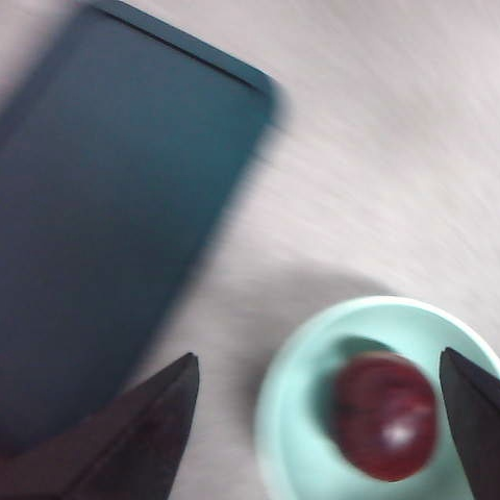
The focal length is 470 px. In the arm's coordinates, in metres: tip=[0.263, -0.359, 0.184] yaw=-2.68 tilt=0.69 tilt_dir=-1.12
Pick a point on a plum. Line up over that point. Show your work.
Plum: at (384, 414)
Where the gripper would land: (323, 391)
Error right in the picture ≈ 0.027 m
Error up in the picture ≈ -0.012 m
Picture right, in the arm's axes = (cos(yaw), sin(yaw)) = (cos(-2.68), sin(-2.68)) = (-0.895, -0.445)
Picture up, in the arm's axes = (-sin(yaw), cos(yaw)) = (0.445, -0.895)
Move = error right · picture right + error up · picture up = 0.027 · (-0.895, -0.445) + (-0.012) · (0.445, -0.895) = (-0.030, -0.001) m
New position = tip + move = (0.263, -0.359) + (-0.030, -0.001) = (0.233, -0.360) m
Length of the move = √((-0.030)² + (-0.001)²) = 0.030 m
Lined up already (within 0.02 m)? 0.030 ≥ 0.02, so no
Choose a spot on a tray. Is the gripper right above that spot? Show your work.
Tray: at (105, 208)
Where the gripper would land: (323, 391)
Error right in the picture ≈ -0.132 m
Error up in the picture ≈ 0.108 m
Picture right, in the arm's axes = (cos(yaw), sin(yaw)) = (cos(-2.68), sin(-2.68)) = (-0.895, -0.445)
Picture up, in the arm's axes = (-sin(yaw), cos(yaw)) = (0.445, -0.895)
Move = error right · picture right + error up · picture up = -0.132 · (-0.895, -0.445) + 0.108 · (0.445, -0.895) = (0.166, -0.038) m
New position = tip + move = (0.263, -0.359) + (0.166, -0.038) = (0.429, -0.397) m
Length of the move = √(0.166² + (-0.038)²) = 0.170 m
Lined up (within 0.02 m)? 0.170 ≥ 0.02, so no
